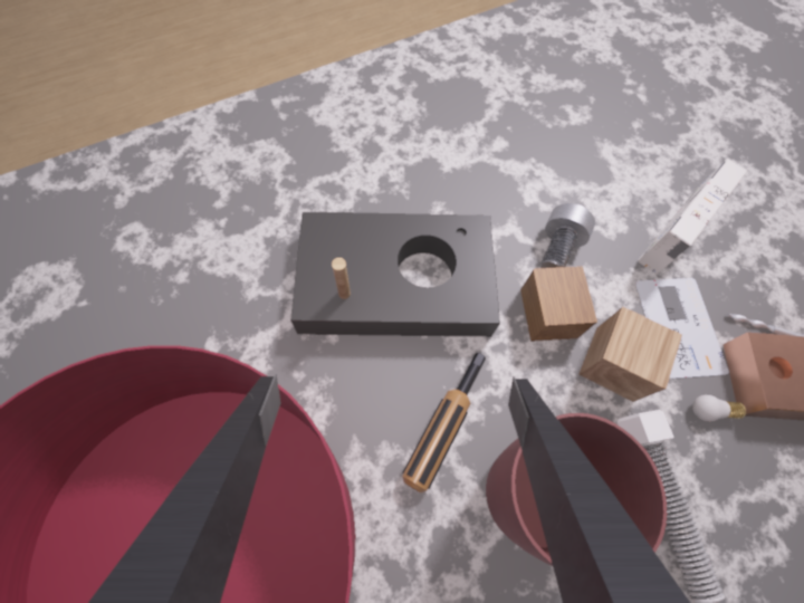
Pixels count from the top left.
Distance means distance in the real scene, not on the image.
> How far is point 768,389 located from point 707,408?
4.4 cm
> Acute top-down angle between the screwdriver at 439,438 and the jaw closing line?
61 degrees
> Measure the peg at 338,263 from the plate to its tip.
4.8 cm
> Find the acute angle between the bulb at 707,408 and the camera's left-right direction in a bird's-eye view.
4 degrees
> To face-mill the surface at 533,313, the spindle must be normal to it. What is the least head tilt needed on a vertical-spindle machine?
90 degrees
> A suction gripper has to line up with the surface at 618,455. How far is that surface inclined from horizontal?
88 degrees
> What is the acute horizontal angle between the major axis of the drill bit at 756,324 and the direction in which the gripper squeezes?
19 degrees
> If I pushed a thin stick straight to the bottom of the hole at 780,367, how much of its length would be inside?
0.8 cm
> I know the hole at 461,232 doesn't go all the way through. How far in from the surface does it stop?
0.4 cm
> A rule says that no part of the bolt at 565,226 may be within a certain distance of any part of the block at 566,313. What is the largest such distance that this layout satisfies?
0.3 cm
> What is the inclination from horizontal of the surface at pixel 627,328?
0 degrees
